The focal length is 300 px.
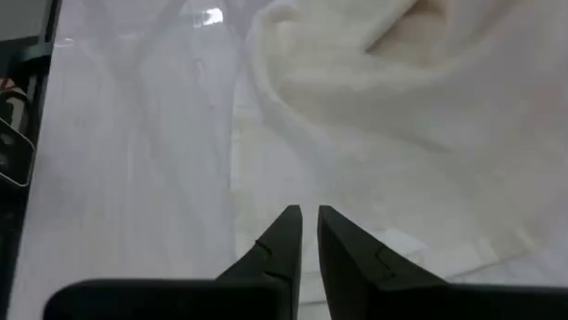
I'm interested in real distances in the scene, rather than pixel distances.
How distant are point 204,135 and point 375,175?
5.05 inches

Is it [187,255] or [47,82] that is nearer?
[187,255]

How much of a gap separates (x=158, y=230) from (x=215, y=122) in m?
0.094

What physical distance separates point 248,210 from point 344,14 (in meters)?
0.254

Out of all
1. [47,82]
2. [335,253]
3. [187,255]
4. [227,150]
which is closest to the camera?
[335,253]

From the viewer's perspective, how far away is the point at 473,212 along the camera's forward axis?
0.188 m

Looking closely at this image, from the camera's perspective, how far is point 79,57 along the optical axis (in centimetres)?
29.3

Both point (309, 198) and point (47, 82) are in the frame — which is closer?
point (309, 198)

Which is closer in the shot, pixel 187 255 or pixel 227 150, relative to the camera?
pixel 187 255

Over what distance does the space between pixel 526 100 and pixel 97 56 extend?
38.9 cm

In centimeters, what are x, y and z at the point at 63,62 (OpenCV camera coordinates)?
(-21.2, -9.4, 28.8)

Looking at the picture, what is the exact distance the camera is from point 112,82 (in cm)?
27.0

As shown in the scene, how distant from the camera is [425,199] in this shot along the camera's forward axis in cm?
19.4

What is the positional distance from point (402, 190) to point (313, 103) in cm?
9.9

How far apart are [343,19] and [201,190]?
245mm

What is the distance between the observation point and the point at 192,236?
18.1 cm

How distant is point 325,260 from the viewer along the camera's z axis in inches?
3.57

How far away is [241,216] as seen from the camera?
0.620 ft

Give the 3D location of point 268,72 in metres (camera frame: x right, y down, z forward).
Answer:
(-0.014, -0.080, 0.275)

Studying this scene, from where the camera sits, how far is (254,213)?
19.0 cm

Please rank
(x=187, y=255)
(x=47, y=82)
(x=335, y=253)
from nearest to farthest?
(x=335, y=253) < (x=187, y=255) < (x=47, y=82)

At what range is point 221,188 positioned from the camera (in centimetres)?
20.1

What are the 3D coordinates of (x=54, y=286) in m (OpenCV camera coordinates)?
(-0.128, 0.070, 0.165)
